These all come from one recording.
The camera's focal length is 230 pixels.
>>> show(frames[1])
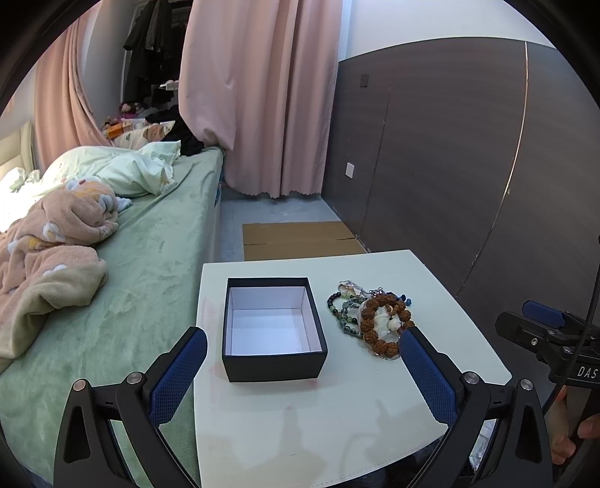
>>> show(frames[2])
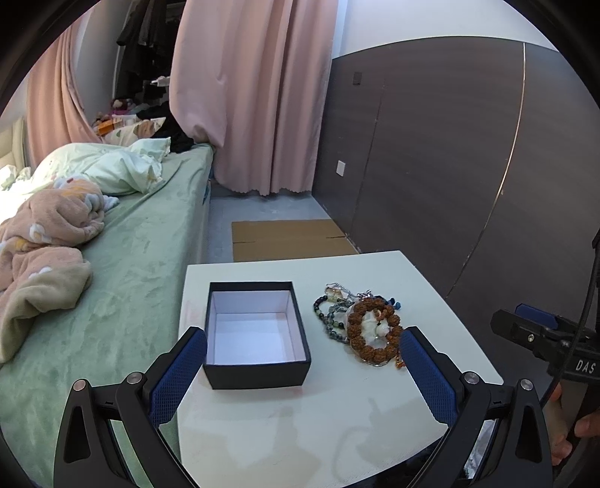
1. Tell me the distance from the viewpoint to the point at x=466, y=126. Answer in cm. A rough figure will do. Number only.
51
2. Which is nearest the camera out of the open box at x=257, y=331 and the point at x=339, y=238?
open box at x=257, y=331
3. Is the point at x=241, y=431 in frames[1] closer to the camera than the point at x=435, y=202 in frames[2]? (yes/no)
yes
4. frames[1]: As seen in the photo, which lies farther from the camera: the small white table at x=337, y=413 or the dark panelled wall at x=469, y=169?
dark panelled wall
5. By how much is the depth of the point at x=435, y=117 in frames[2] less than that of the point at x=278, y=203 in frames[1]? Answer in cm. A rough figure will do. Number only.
108
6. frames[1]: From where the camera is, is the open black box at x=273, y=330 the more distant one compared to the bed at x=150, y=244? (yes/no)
no
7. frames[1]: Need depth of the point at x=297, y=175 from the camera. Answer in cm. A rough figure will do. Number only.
164
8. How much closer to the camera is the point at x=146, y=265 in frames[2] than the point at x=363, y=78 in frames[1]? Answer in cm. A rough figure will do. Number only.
67
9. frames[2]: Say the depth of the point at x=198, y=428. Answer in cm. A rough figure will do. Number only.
17
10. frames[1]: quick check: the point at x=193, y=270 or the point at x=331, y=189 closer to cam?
point at x=193, y=270
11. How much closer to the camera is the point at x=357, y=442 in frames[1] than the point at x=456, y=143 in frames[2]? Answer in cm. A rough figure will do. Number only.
40
